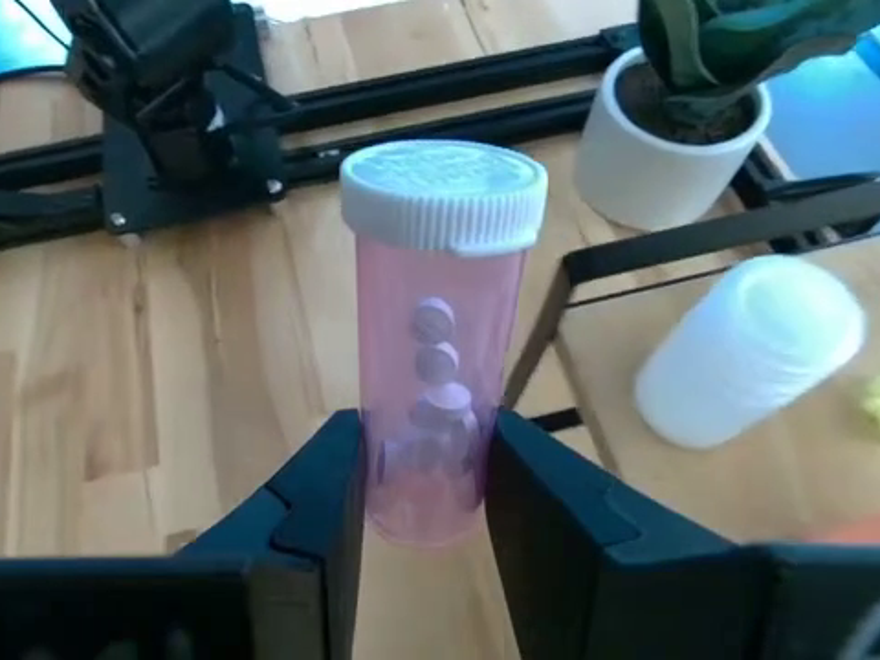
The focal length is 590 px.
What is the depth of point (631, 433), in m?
0.187
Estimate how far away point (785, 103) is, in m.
0.441
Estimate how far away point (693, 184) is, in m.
0.357
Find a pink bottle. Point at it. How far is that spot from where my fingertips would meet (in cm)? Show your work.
Where the fingertips would meet: at (426, 432), depth ≈ 10.9 cm
Pink bottle: at (440, 195), depth ≈ 7.4 cm
Ahead = object depth - fingertip depth = 7.4 - 10.9 = -3.5 cm
Right of the fingertips ≈ -0.2 cm
Down from the fingertips ≈ -3.6 cm
Total distance = √(ahead² + right² + down²) = √((-3.5)² + (-0.2)² + (-3.6)²) = 5.0 cm
